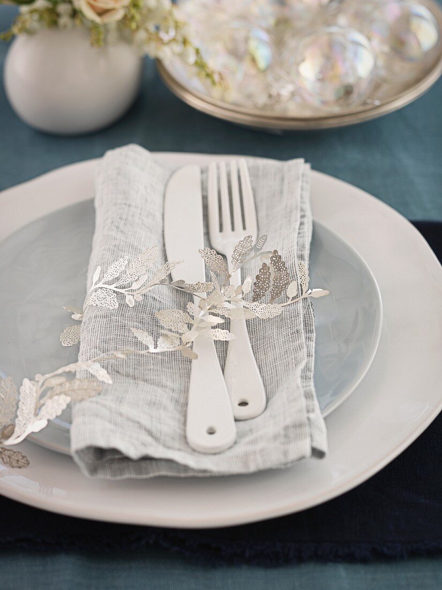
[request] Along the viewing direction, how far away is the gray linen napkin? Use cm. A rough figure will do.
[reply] 44
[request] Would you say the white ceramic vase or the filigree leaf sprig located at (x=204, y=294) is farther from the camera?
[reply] white ceramic vase
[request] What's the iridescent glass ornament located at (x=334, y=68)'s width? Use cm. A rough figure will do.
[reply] 6
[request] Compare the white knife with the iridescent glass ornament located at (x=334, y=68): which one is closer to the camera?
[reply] white knife
